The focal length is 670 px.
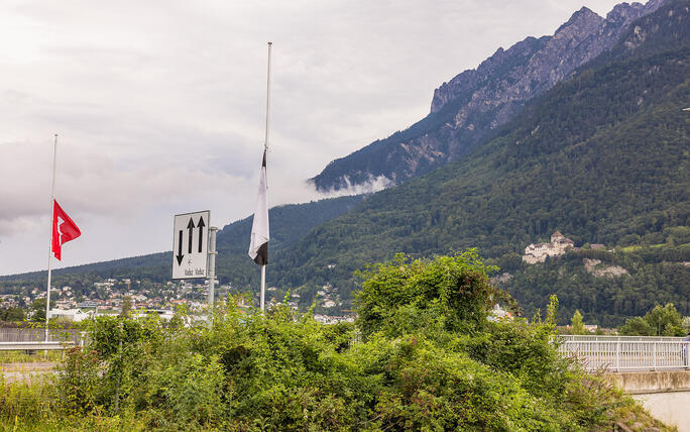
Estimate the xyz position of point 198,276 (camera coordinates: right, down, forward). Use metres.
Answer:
(-2.45, 1.00, 11.14)

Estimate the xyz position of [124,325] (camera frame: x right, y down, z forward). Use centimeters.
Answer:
(-339, 168, 1028)

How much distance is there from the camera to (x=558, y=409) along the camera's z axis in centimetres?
1276

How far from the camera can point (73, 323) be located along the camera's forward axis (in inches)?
408

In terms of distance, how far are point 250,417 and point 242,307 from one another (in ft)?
7.43

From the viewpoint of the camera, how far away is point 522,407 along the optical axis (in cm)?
1109

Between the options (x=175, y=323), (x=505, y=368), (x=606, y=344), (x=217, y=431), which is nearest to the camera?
(x=217, y=431)

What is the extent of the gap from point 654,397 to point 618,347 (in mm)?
1674

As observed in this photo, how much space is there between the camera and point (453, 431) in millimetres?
10172

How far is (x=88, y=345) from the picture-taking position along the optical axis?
10266 mm

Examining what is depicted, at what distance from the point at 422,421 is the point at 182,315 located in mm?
4181

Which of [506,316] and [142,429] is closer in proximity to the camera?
[142,429]

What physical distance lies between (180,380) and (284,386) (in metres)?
1.54

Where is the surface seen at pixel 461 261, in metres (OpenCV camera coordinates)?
(2.40, 0.94, 13.74)

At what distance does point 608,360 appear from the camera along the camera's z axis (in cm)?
1884

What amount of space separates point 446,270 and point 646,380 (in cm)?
900

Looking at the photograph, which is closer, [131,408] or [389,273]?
[131,408]

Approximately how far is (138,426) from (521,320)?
8202 mm

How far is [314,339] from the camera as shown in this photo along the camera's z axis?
10609mm

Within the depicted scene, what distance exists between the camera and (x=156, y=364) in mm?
9977

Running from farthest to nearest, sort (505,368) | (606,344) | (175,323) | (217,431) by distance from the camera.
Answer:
(606,344)
(505,368)
(175,323)
(217,431)

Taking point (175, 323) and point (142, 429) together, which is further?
point (175, 323)

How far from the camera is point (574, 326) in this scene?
201 ft
